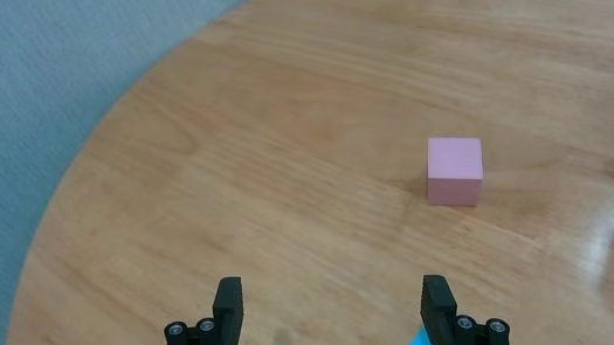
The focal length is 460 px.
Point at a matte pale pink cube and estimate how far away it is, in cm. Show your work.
Location: (455, 158)
Opposite edges: (454, 138), (454, 205)
Size in the image = 205 − 138 = 67 px
Physical size ≈ 4.1 cm
Distance = focal length × physical size ÷ size in the image = 460 × 4.1 ÷ 67 = 28.1 cm
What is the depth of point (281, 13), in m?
0.444
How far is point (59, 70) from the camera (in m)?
0.380
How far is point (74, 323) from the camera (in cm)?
28.5
